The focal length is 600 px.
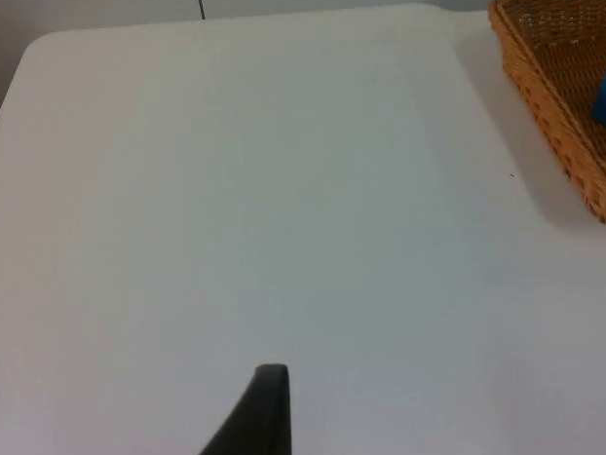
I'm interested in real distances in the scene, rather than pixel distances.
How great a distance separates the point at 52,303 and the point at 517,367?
0.359 m

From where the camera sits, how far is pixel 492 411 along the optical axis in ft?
1.324

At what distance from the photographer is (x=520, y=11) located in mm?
633

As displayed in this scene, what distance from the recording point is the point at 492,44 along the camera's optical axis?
690 millimetres

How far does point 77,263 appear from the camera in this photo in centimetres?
50.7

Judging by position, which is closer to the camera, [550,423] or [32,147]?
[550,423]

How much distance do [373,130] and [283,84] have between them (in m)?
0.125

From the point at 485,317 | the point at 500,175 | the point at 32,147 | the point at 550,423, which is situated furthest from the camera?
the point at 32,147

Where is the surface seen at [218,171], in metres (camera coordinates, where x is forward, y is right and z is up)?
(0.575, -0.081, 0.053)

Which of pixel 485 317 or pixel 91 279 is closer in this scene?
pixel 485 317

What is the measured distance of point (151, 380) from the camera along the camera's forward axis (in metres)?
0.431

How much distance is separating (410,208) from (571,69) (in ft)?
0.829

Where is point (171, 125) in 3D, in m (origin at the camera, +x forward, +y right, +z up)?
(0.624, -0.136, 0.106)

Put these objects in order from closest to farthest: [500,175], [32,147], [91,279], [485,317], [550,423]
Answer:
[550,423] < [485,317] < [91,279] < [500,175] < [32,147]

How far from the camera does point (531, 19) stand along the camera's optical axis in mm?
639

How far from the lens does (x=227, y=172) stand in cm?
57.3

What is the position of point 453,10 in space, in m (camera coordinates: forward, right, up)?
(0.765, 0.190, 0.274)

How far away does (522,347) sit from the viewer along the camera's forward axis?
0.434 metres

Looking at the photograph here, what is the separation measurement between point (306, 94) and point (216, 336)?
0.307 meters

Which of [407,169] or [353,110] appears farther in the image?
[353,110]

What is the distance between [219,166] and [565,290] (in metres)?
0.325

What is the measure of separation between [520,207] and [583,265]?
2.90 inches

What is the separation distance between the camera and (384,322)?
17.87 inches
